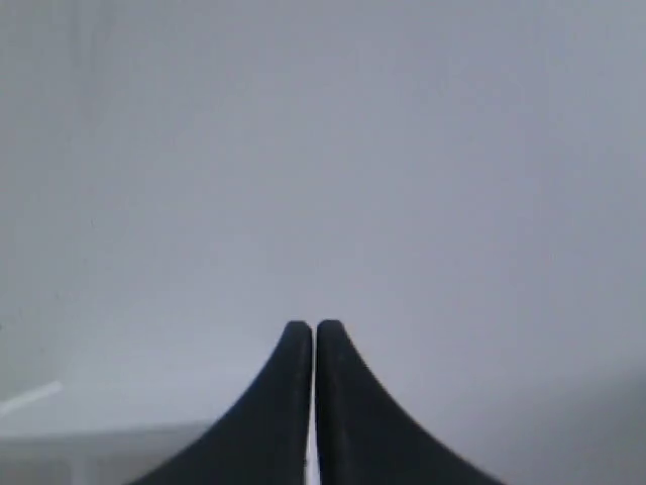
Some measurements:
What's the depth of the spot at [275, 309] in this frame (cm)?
Approx. 65.1 centimetres.

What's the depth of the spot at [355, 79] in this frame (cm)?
Approx. 60.5 centimetres.

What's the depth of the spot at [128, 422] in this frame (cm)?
Approx. 45.4 centimetres.

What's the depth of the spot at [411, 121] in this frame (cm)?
Approx. 59.3 centimetres.

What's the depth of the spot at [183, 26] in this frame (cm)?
Approx. 67.7 centimetres.

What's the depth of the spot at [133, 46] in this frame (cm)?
Approx. 68.3 centimetres.

